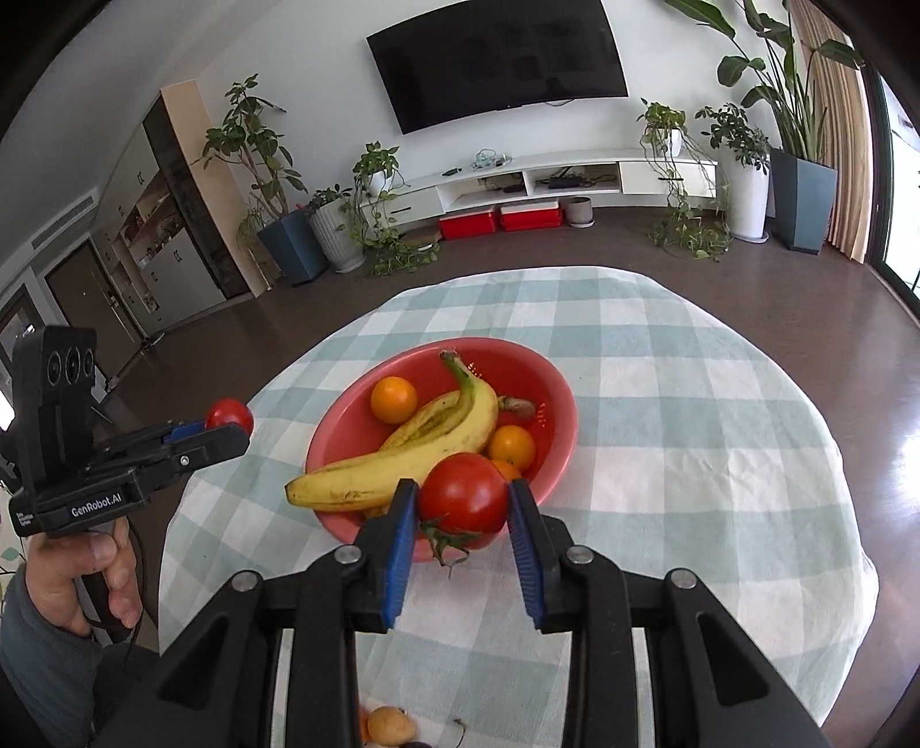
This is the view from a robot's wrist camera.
From where this photo was taken, how far away is the green-and-white checked cloth at x=707, y=466? No need to be exact.
Close to 8 in.
Identify whichever of the bowl at x=516, y=370 and the large yellow banana at x=356, y=484 lies farther from the camera.
The bowl sits farther back.
Does the orange at x=394, y=401 stretch wider than 1 in?
yes
Guess how far the orange at x=394, y=401 is from the lens. No need to be exact.
Approximately 11 in.
